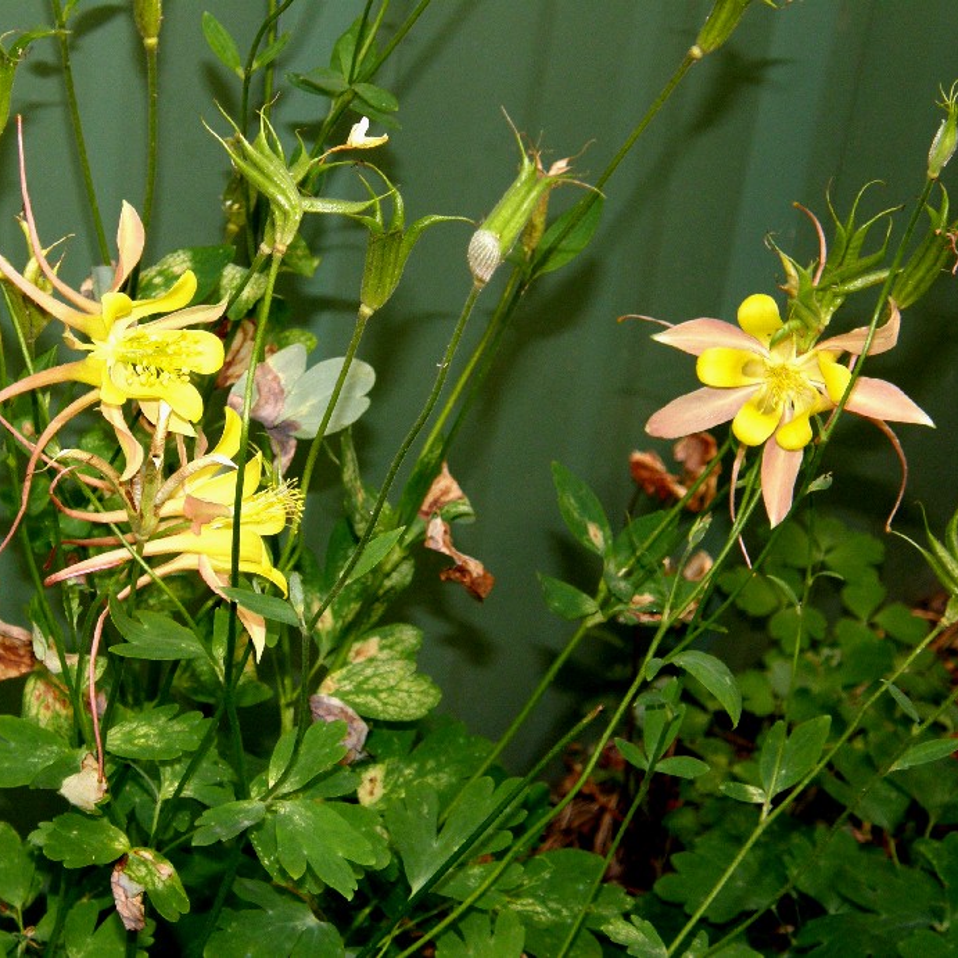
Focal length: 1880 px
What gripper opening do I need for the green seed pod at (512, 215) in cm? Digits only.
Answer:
0.9
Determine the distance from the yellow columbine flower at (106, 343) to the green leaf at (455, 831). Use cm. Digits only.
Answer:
14.4
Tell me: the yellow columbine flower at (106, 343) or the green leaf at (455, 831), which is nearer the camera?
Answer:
yellow columbine flower
